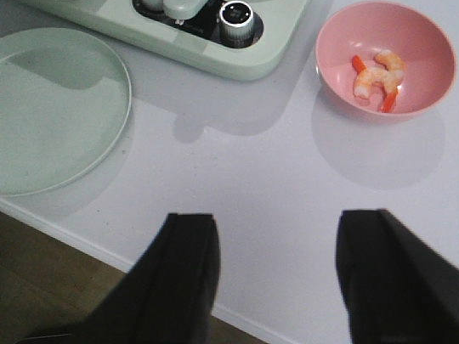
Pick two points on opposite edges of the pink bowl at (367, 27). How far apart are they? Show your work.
Physical size ≈ 13.0 cm
Edges: (331, 16), (439, 101)
Size in pixels = √((439 − 331)² + (101 − 16)²) = 137 px
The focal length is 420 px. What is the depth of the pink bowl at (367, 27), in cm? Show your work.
Distance from the camera = focal length × physical size ÷ size in pixels = 420 × 13.0 ÷ 137 = 39.9 cm
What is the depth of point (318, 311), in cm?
35.3
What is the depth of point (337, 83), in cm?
43.9
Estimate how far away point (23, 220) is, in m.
0.374
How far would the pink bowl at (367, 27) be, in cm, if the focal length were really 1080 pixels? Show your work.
Distance from the camera = focal length × physical size ÷ size in pixels = 1080 × 13.0 ÷ 137 = 102.5 cm
